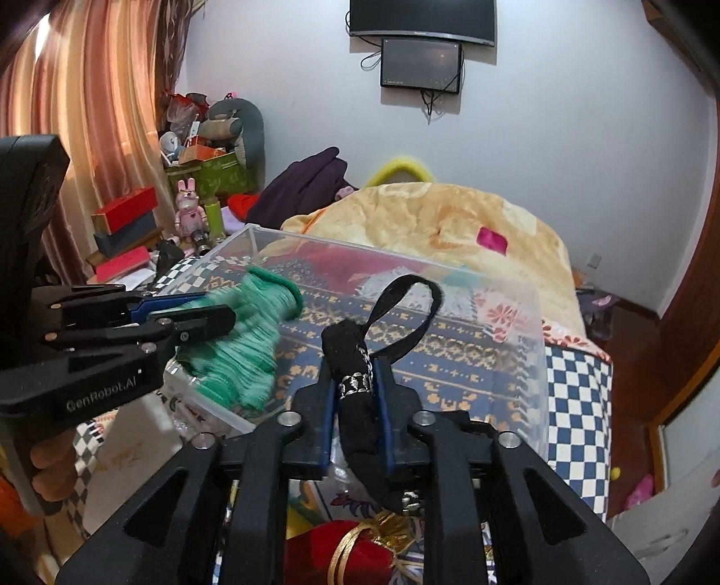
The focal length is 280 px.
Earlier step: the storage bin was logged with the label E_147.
Prompt: What distance is the spot at pixel 317,172 from the camera at?
Response: 84.9 centimeters

Prompt: Give me the depth of the spot at pixel 272,149.
Response: 153.5 centimeters

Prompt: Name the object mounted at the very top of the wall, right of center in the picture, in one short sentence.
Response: It is a flat-screen television or monitor.

Prompt: Which of the loop strap at pixel 354,355 or the point at pixel 247,333 is the shorter distance from the camera?
Response: the loop strap

Prompt: What is the direct line distance between the loop strap at pixel 354,355 and the point at pixel 247,333?
Response: 8.3 centimeters

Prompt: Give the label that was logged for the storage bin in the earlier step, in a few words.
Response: E_147

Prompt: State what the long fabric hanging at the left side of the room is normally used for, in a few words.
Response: Covering a window

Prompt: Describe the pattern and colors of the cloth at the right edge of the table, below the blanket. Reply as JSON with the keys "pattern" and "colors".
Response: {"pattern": "checkered", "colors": ["dark blue", "white"]}

